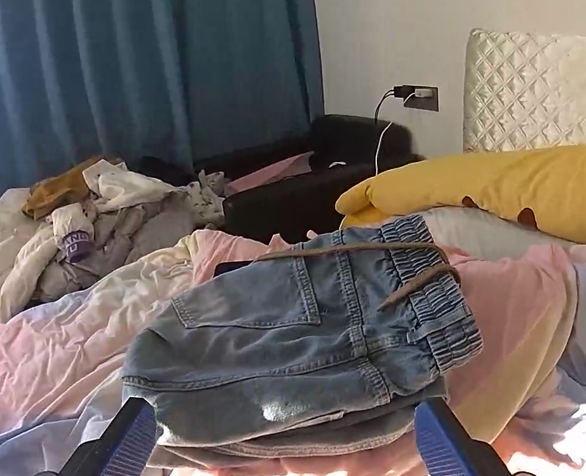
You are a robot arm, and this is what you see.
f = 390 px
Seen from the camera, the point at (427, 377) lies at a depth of 308 millimeters.
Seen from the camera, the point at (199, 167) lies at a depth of 1610 millimeters.
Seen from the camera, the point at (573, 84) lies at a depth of 640 millimeters.
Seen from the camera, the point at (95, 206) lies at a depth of 1122 millimeters.
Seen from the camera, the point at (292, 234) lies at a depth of 1104 millimeters.
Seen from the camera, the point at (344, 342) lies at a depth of 343 millimeters.
